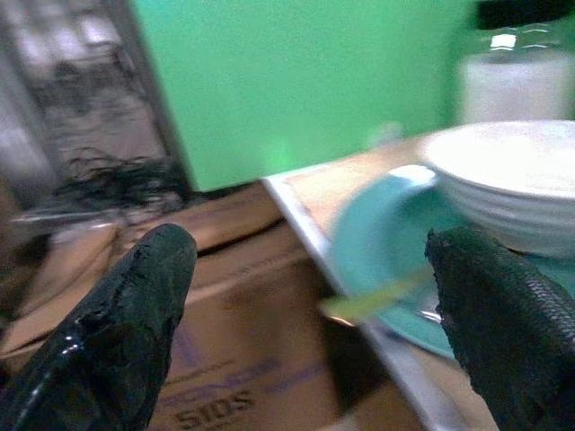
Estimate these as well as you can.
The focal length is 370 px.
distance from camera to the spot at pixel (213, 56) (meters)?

0.400 meters

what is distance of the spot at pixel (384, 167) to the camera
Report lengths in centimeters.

43.2 centimeters

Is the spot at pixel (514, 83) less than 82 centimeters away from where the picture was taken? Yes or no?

Yes

